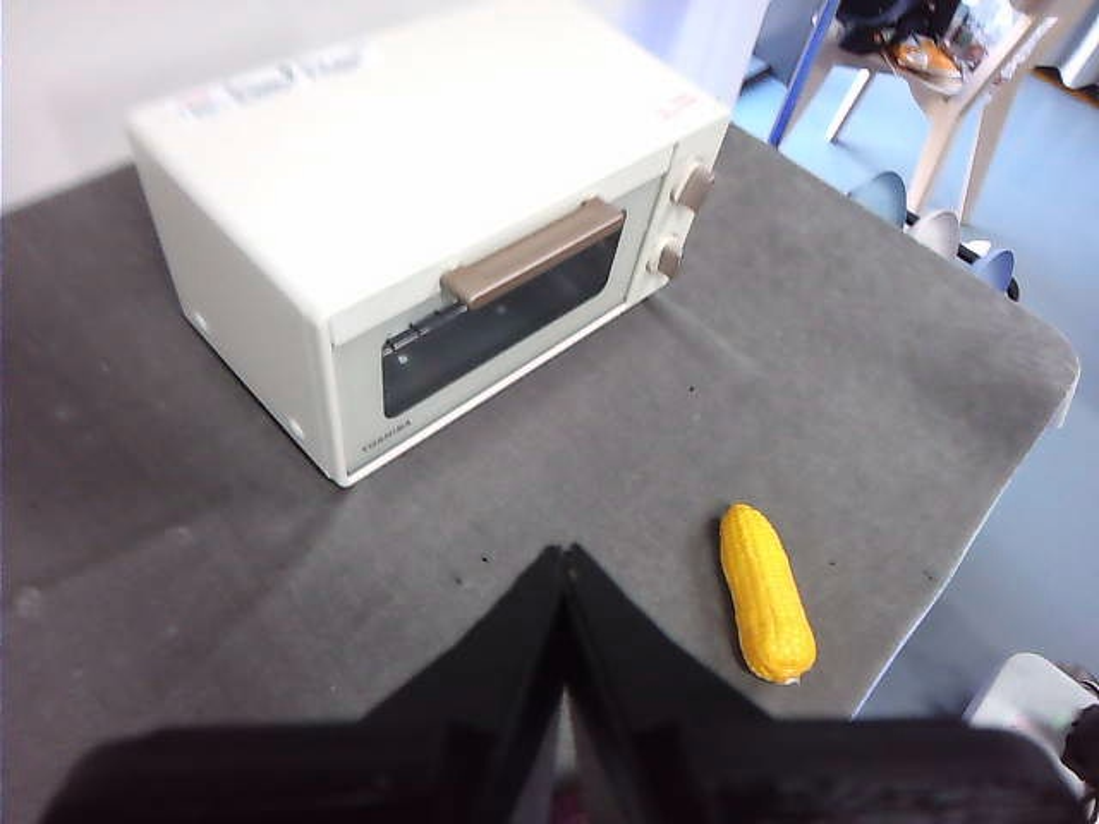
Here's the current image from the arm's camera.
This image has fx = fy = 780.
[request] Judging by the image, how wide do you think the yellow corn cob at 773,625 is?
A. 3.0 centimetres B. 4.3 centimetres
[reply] B
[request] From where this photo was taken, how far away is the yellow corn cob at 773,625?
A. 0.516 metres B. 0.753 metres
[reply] A
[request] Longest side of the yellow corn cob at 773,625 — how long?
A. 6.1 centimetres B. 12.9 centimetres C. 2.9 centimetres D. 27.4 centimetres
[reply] B
